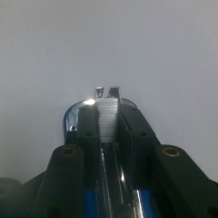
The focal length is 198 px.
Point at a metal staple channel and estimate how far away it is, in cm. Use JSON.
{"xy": [106, 119], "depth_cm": 9.6}
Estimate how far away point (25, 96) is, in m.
0.16
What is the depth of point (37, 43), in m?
0.18
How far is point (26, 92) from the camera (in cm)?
16.0
